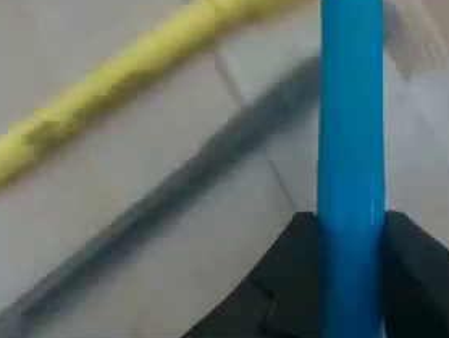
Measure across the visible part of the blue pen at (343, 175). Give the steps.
Actual size ≈ 1.2 cm
Opposite edges: (318, 175), (383, 175)
Size in the image = 383 - 318 = 65 px
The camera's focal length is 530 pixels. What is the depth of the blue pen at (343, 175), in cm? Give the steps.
Depth = focal length × actual size / size in the image = 530 × 1.2 / 65 = 9.8 cm
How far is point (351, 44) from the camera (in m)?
0.105
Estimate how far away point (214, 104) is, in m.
0.142
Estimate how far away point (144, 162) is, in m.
0.137
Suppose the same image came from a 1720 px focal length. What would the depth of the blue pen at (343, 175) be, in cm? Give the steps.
Depth = focal length × actual size / size in the image = 1720 × 1.2 / 65 = 31.8 cm
